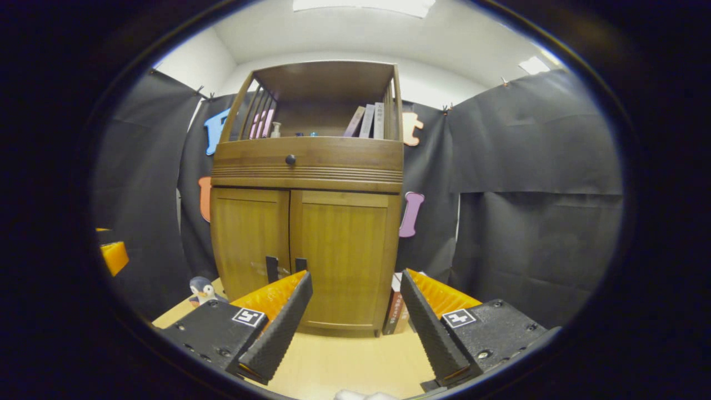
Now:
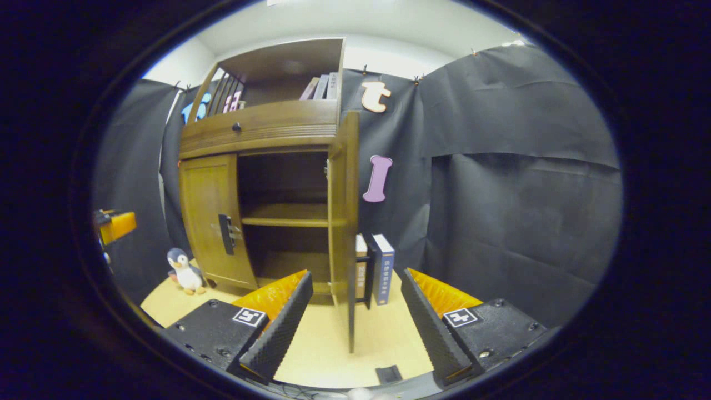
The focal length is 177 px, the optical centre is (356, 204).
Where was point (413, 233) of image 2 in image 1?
[438, 265]
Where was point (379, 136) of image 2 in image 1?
[413, 172]
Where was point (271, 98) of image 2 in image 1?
[307, 123]
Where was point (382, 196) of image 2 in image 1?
[413, 232]
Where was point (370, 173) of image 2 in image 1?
[404, 209]
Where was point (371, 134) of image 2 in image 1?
[406, 169]
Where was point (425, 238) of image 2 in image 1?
[449, 269]
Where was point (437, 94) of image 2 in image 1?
[468, 127]
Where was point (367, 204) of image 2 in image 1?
[398, 238]
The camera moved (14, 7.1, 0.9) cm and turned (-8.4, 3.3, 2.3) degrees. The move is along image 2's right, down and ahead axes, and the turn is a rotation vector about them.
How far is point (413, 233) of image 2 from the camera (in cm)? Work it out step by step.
In image 1: (438, 265)
Lens distortion: too large to triangulate
Estimated depth ≈ 117.3 cm
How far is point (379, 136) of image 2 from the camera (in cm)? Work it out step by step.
In image 1: (413, 172)
Lens distortion: too large to triangulate
Estimated depth ≈ 102.1 cm
